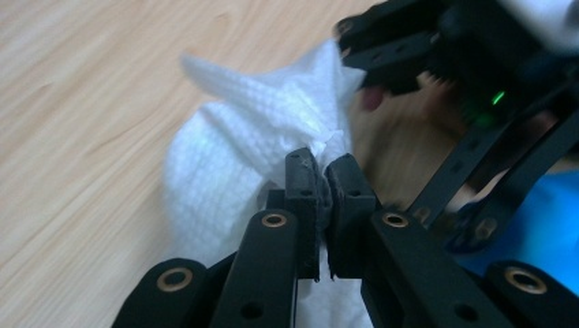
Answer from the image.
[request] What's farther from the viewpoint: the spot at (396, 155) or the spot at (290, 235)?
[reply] The spot at (396, 155) is the more distant one.
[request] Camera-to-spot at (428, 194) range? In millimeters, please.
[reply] Roughly 116 millimeters from the viewpoint.
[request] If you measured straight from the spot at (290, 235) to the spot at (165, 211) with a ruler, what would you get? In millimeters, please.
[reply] The distance is about 120 millimeters.
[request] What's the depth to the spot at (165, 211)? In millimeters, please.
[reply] Around 163 millimeters.
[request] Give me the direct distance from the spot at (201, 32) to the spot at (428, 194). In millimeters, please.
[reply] About 192 millimeters.
